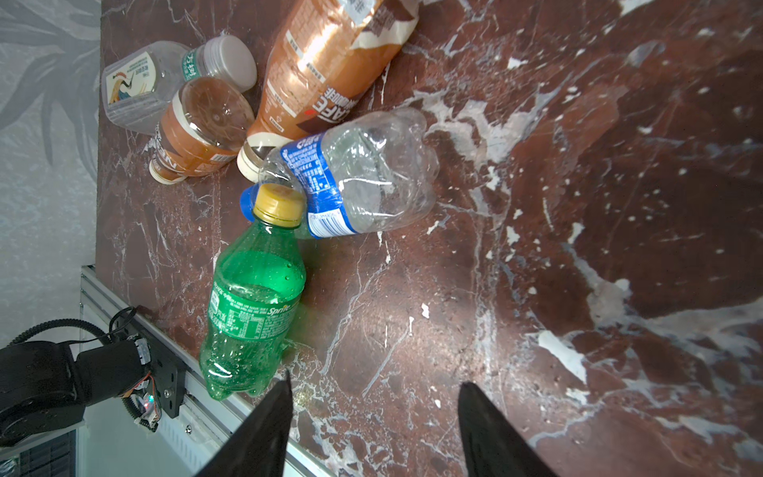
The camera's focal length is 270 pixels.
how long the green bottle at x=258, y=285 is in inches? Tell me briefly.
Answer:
About 5.8 inches, I think.
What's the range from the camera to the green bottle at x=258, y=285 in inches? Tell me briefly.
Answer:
It's about 6.9 inches away.
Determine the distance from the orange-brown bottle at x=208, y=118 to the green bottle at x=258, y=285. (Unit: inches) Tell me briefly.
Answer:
About 5.2 inches apart.
